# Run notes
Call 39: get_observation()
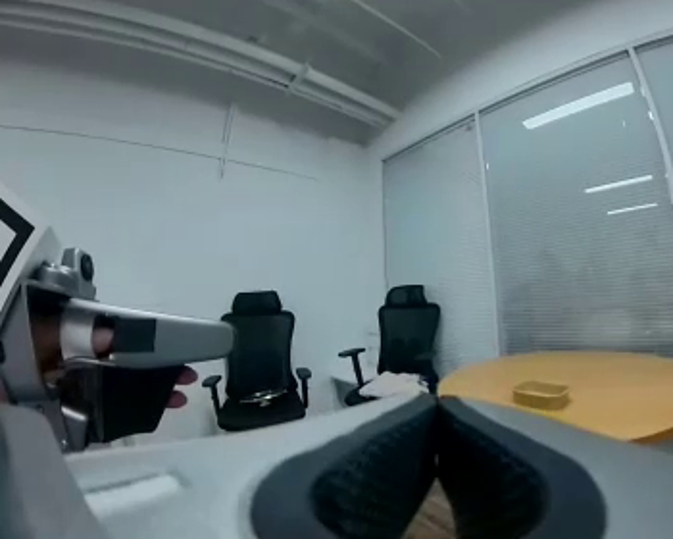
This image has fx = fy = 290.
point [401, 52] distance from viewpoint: 2.6 m.
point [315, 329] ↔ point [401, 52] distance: 2.9 m.
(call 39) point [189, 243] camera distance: 2.2 m.
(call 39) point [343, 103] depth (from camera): 2.4 m.
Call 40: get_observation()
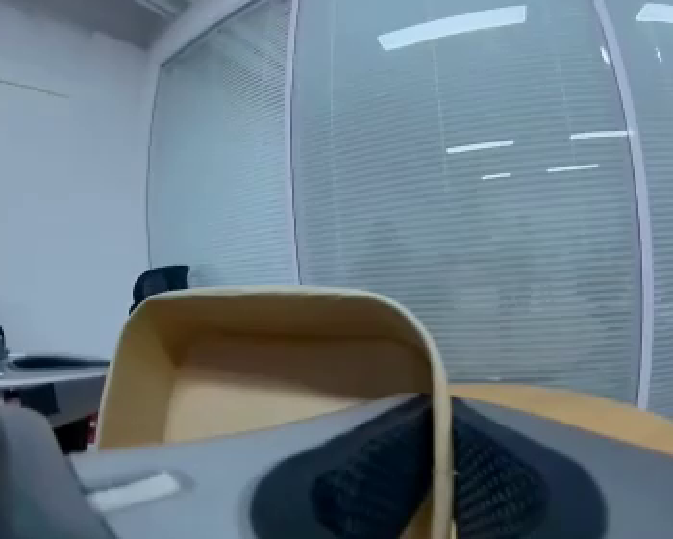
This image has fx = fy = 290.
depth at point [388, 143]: 0.9 m.
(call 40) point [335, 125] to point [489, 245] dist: 0.7 m.
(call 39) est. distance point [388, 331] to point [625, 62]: 2.4 m.
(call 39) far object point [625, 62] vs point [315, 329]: Point [315, 329].
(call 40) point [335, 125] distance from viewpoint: 1.0 m.
